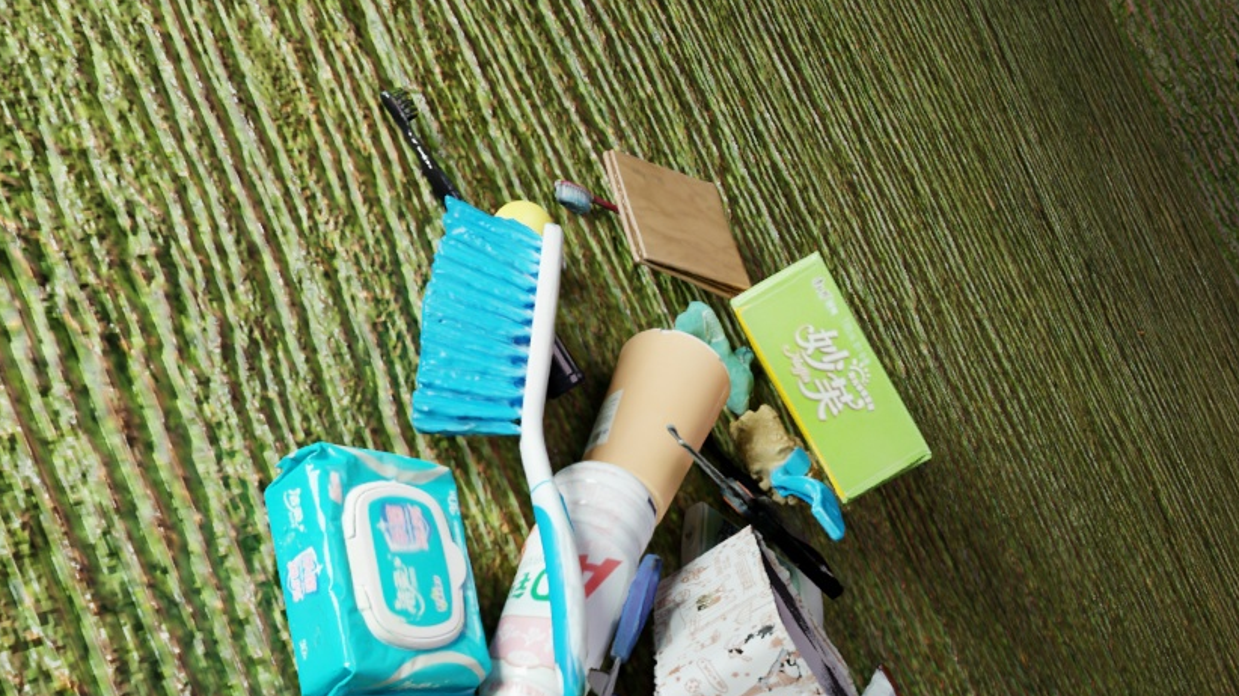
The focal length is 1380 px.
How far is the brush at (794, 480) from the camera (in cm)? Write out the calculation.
Edge pixels: (744, 412), (836, 540)
Physical size across the view ≈ 10.5 cm
Apparent size = √((836 − 744)² + (540 − 412)²) = 158 px
Distance = focal length × physical size / apparent size = 1380 × 10.5 / 158 = 91.7 cm
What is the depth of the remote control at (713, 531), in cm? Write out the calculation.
Edge pixels: (681, 531), (822, 593)
Physical size across the view ≈ 10.7 cm
Apparent size = √((822 − 681)² + (593 − 531)²) = 154 px
Distance = focal length × physical size / apparent size = 1380 × 10.7 / 154 = 95.9 cm
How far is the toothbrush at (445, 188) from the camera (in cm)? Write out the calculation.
Edge pixels: (396, 89), (569, 390)
Physical size across the view ≈ 21.6 cm
Apparent size = √((569 − 396)² + (390 − 89)²) = 347 px
Distance = focal length × physical size / apparent size = 1380 × 21.6 / 347 = 85.9 cm
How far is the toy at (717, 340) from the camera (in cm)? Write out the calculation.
Edge pixels: (684, 309), (747, 409)
Physical size across the view ≈ 8.7 cm
Apparent size = √((747 − 684)² + (409 − 309)²) = 118 px
Distance = focal length × physical size / apparent size = 1380 × 8.7 / 118 = 101.7 cm
